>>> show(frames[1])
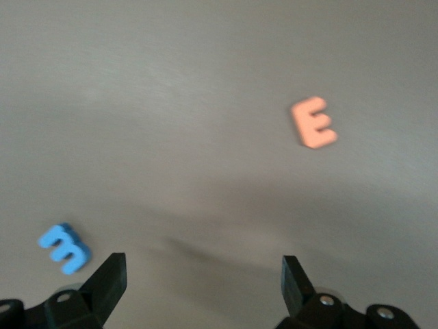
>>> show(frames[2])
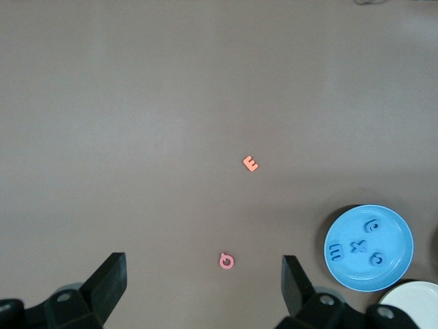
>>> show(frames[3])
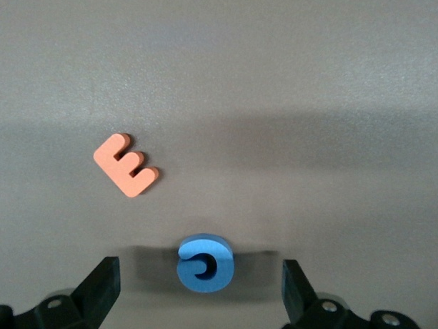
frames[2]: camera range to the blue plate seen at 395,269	60 centimetres
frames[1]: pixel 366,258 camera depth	20 centimetres
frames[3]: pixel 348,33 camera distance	13 centimetres
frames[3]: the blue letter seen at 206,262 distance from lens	15 centimetres
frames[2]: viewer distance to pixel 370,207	59 centimetres
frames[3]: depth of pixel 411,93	14 centimetres
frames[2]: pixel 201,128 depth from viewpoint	60 centimetres
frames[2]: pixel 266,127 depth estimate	60 centimetres
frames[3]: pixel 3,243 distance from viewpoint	16 centimetres
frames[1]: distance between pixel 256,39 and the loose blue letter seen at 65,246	21 centimetres
